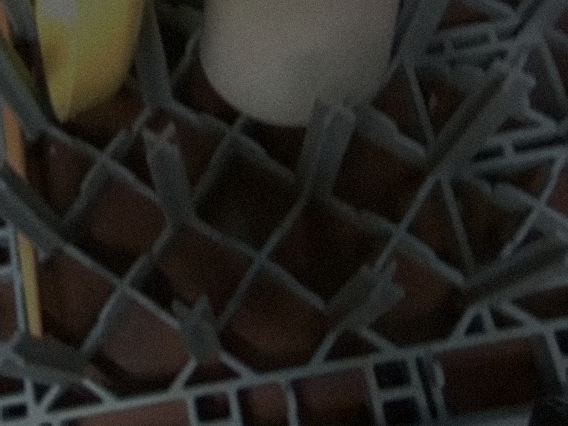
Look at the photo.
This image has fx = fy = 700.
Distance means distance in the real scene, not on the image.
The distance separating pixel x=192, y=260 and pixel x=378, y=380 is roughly 0.086 m.
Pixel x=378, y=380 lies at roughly 0.276 m from the camera.
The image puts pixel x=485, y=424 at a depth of 0.259 m.
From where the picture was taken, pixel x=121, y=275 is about 0.285 m away.
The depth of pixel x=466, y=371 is 0.280 m.
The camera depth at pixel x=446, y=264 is 0.290 m.
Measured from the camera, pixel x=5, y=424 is 0.254 m away.
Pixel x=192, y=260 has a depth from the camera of 0.286 m.
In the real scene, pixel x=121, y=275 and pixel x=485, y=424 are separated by 0.148 m, point to point.
